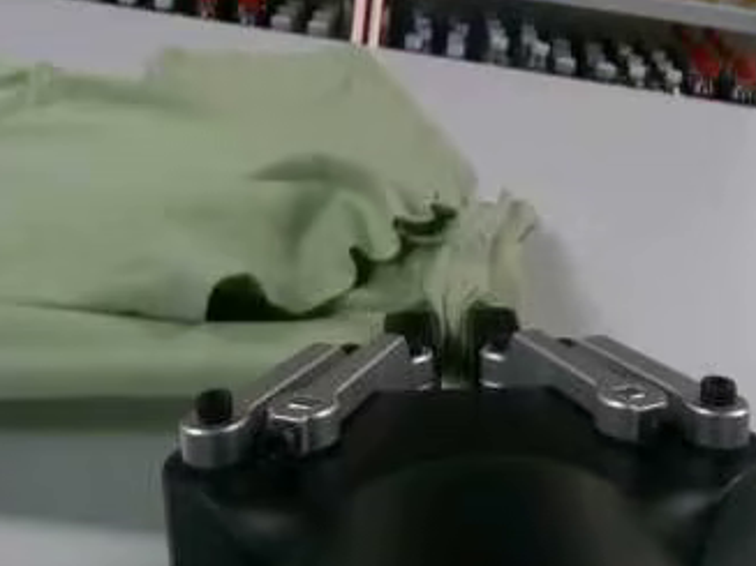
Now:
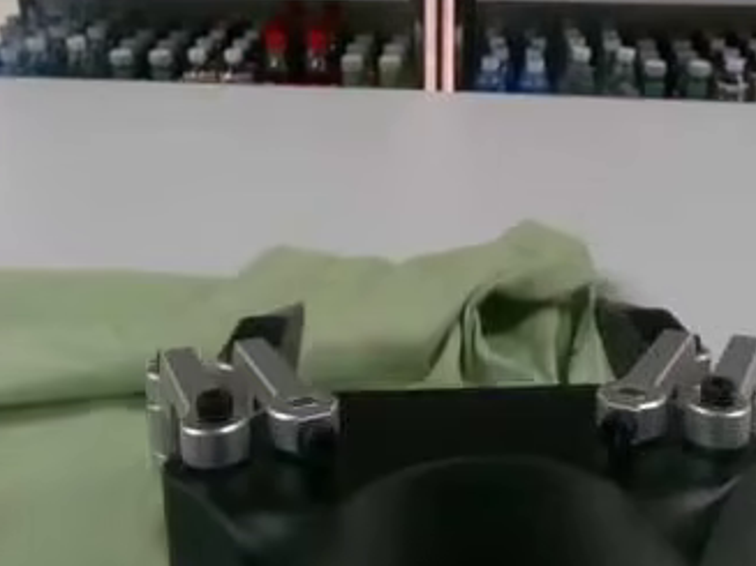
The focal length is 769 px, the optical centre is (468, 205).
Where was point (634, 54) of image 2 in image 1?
[548, 50]
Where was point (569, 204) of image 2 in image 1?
[464, 142]
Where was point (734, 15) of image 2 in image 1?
[641, 25]
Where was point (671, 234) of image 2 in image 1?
[543, 173]
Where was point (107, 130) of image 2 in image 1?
[58, 37]
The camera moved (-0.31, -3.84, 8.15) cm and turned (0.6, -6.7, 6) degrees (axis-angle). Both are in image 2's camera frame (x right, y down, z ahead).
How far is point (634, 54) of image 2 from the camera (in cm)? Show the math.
Match in image 1: (548, 50)
Lens distortion: small
With the camera's turn undone = (548, 50) rotated by (-0.6, 6.7, -6) degrees = (623, 43)
Parallax in x = 623 - 634 = -11 px
Pixels from centre = 623 - 468 = 155 px
Depth = (focal length * move right - pixels from centre * move ahead) / parallax = (769 * (-0.31) - 155 * 8.15) / (-11) = (-238.39 - 1263.25) / (-11) = -1501.64 / (-11) = 136.5 cm
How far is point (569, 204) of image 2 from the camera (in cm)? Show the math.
Match in image 1: (464, 142)
Lens distortion: small
With the camera's turn undone = (464, 142) rotated by (-0.6, 6.7, -6) degrees = (548, 146)
Parallax in y = 146 - 204 = -58 px
Pixels from centre = 146 - 205 = -59 px
Depth = (focal length * move down - pixels from centre * move ahead) / parallax = (769 * (-3.84) - (-59) * 8.15) / (-58) = (-2952.96 - (-480.85)) / (-58) = -2472.11 / (-58) = 42.6 cm
